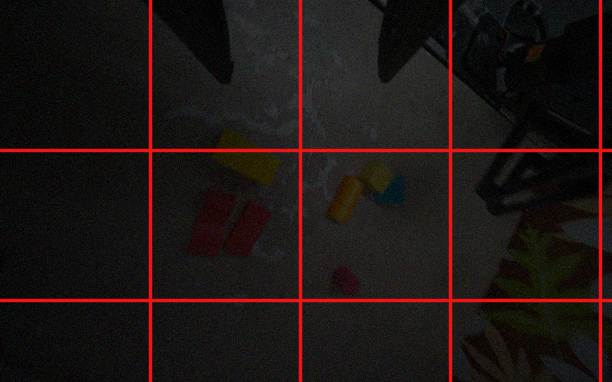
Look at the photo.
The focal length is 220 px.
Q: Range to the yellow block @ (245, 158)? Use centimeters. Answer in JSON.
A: {"answer_cm": 19.9}
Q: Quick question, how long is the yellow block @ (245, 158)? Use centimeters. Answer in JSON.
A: {"answer_cm": 5.7}
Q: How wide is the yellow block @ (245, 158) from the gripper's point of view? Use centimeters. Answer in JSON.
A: {"answer_cm": 2.9}
